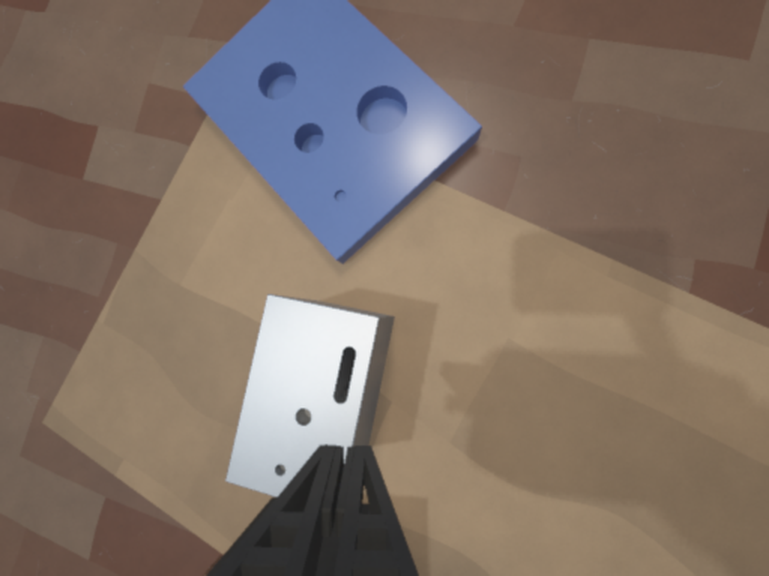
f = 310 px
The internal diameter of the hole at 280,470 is 4 millimeters.
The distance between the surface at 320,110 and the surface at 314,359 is 145 millimeters.
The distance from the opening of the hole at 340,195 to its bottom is 3 millimeters.
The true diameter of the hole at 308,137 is 18 millimeters.
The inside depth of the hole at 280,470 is 4 millimeters.
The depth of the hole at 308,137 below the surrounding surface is 12 millimeters.
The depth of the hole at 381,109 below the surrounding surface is 11 millimeters.
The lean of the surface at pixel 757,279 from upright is 90 degrees.
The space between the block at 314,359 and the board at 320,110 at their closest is 24 millimeters.
